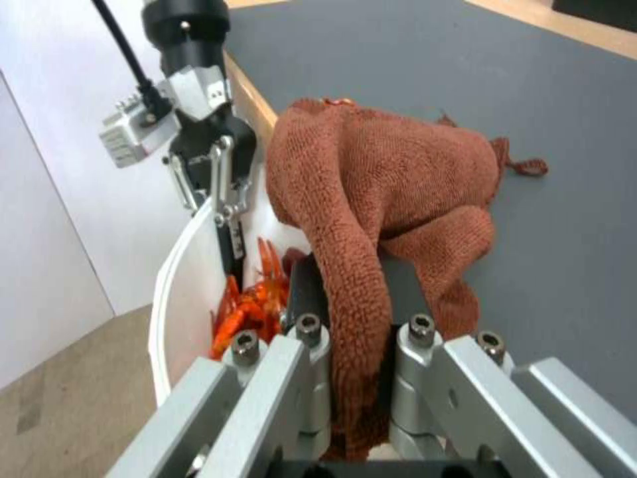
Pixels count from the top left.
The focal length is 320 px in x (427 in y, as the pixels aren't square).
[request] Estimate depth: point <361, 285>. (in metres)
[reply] 0.095
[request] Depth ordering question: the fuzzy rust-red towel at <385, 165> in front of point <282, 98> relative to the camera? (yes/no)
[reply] yes
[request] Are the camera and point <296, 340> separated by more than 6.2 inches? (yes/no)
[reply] no
